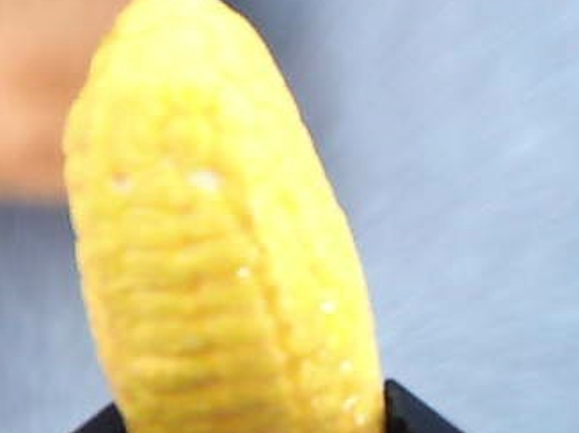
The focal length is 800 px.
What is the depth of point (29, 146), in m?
0.203
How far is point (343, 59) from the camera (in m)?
0.275
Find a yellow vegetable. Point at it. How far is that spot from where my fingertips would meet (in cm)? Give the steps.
Where the fingertips would meet: pixel (267, 407), depth ≈ 13.3 cm
Yellow vegetable: pixel (228, 295), depth ≈ 10.2 cm
Forward = object depth − fingertip depth = 10.2 − 13.3 = -3.1 cm
Right of the fingertips ≈ -0.5 cm
Down from the fingertips ≈ -2.0 cm
Straight-line distance = √(forward² + right² + down²) = √((-3.1)² + (-0.5)² + (-2.0)²) = 3.7 cm
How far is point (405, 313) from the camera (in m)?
0.273
